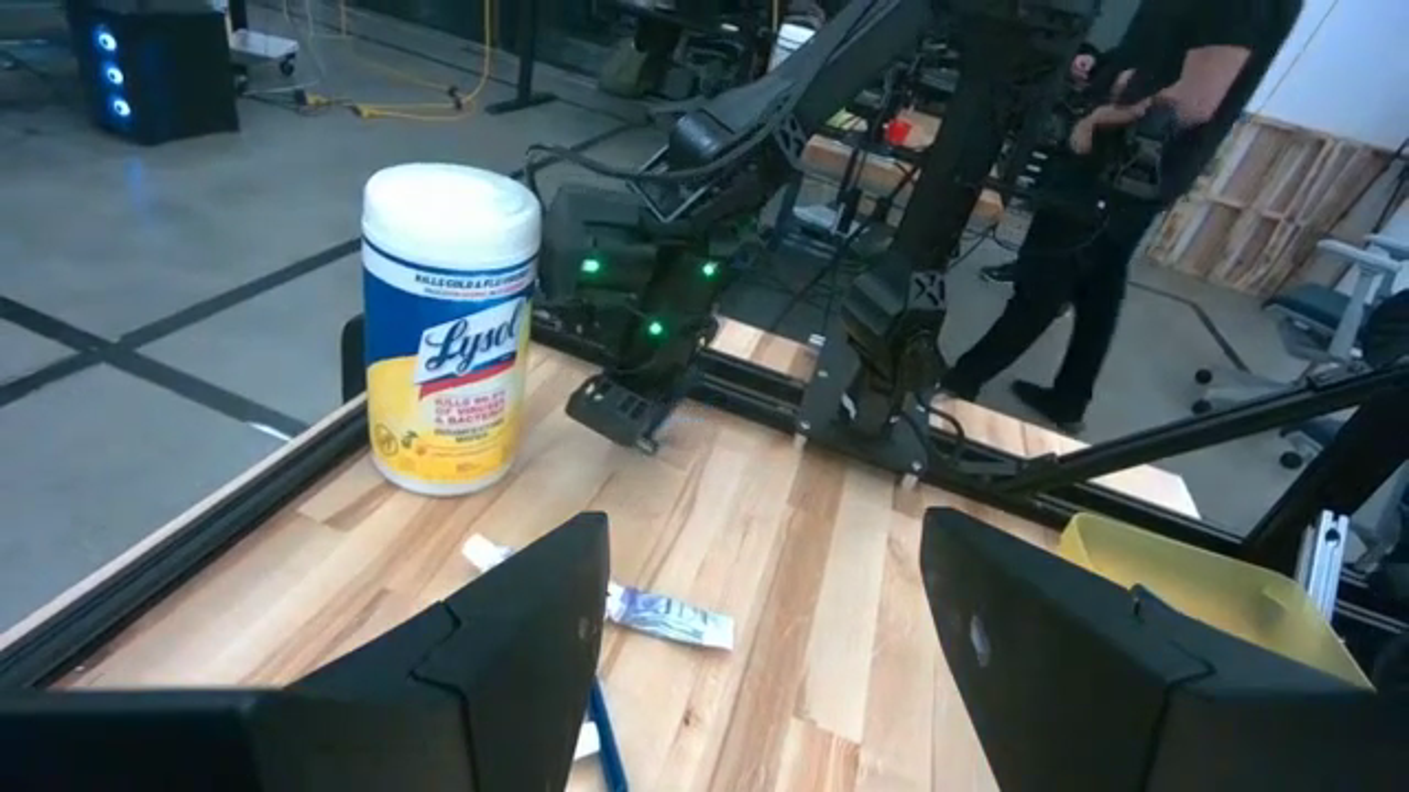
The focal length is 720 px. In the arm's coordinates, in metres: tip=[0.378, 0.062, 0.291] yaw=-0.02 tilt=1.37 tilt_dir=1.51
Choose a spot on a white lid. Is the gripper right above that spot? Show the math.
White lid: at (452, 218)
Spot straight below the gripper: below the picture
Offset right in the picture ≈ -0.148 m
Offset up in the picture ≈ 0.325 m
Picture right, in the arm's axes = (cos(yaw), sin(yaw)) = (cos(-0.02), sin(-0.02)) = (1.000, -0.020)
Picture up, in the arm's axes = (-sin(yaw), cos(yaw)) = (0.020, 1.000)
Move = offset right × picture right + offset up × picture up = -0.148 × (1.000, -0.020) + 0.325 × (0.020, 1.000) = (-0.141, 0.328) m
New position = tip + move = (0.378, 0.062) + (-0.141, 0.328) = (0.237, 0.390) m
Distance to move = √((-0.141)² + 0.328²) = 0.357 m
Lined up (within 0.02 m)? 0.357 ≥ 0.02, so no
